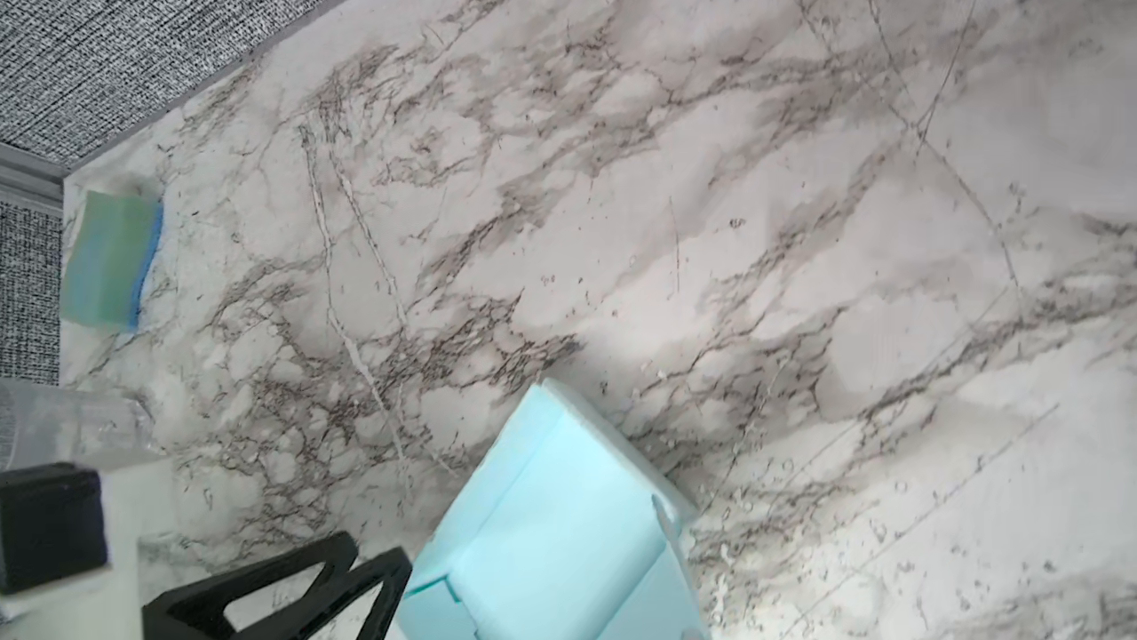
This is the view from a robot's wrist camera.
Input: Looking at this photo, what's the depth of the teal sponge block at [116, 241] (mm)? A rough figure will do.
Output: 510 mm
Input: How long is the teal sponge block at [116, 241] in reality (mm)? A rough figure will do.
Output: 108 mm
